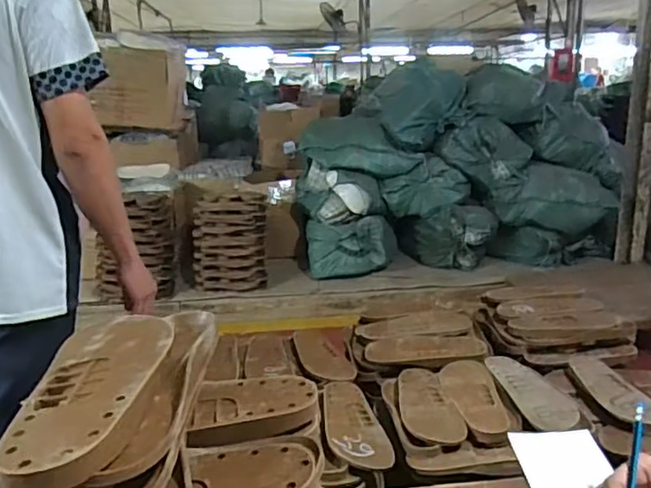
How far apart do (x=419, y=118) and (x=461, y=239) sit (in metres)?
0.62

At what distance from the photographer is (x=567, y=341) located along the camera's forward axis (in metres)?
1.30

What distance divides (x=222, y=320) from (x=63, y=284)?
62.13 inches

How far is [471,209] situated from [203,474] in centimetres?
246.4

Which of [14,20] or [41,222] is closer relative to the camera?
[14,20]

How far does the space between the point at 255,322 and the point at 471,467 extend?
5.895 feet

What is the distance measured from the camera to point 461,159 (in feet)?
9.01

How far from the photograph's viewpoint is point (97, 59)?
94.6cm

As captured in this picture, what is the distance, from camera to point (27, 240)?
3.202ft

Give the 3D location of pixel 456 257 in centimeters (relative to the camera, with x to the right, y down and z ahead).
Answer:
(65.1, 6.6, 288.7)

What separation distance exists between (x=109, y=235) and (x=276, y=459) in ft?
2.34

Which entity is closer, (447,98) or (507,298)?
(507,298)

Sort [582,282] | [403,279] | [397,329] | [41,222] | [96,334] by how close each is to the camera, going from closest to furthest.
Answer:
[96,334], [41,222], [397,329], [582,282], [403,279]

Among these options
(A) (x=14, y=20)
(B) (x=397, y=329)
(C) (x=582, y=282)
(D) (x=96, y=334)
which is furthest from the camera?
(C) (x=582, y=282)

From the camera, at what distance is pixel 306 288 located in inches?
106.26

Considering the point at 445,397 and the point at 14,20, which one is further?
the point at 445,397

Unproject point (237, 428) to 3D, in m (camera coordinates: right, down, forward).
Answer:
(-0.077, 0.161, 0.516)

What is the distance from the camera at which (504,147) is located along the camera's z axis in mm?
2658

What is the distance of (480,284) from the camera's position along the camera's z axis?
2710mm

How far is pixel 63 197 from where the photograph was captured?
3.315 feet

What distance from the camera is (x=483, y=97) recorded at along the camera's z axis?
2706mm

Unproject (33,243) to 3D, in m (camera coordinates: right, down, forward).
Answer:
(-0.479, -0.001, 0.982)

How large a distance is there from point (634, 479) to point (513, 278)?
2252mm
